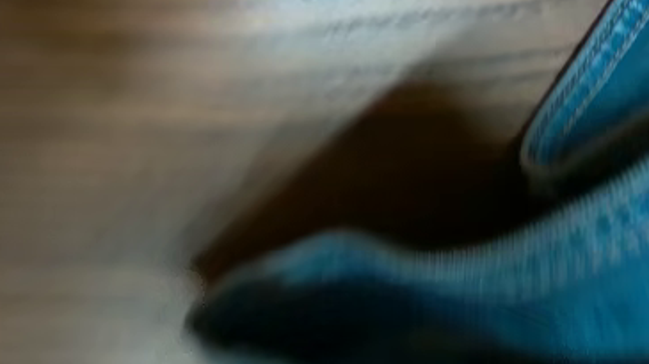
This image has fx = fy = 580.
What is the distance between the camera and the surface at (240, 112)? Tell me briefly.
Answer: Approximately 0.149 meters.
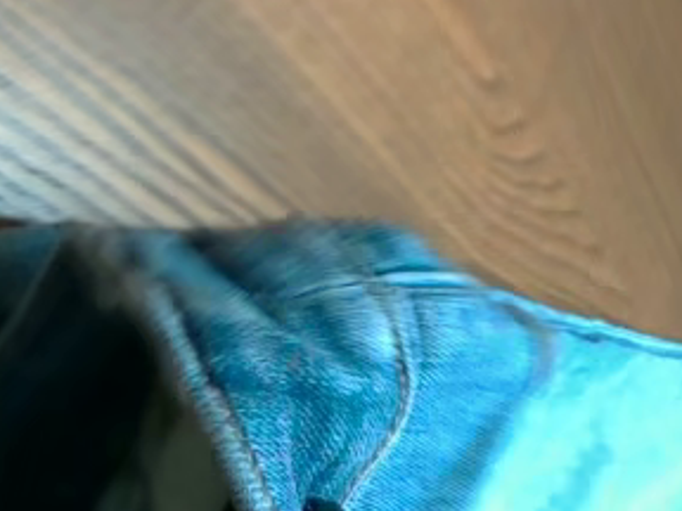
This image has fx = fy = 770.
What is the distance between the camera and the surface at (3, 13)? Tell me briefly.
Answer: Approximately 0.157 meters.
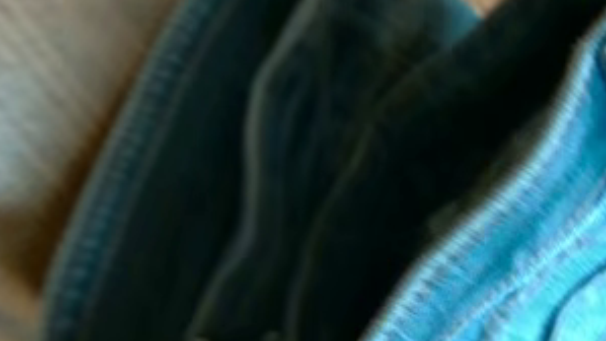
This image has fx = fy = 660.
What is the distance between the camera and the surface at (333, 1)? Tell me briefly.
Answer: Approximately 0.174 meters.
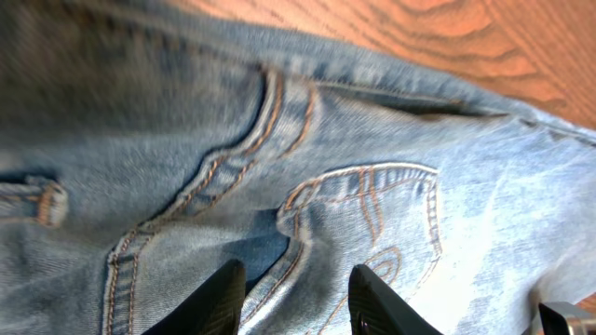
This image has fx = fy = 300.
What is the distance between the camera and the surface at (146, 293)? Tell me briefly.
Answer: Approximately 0.136 meters.
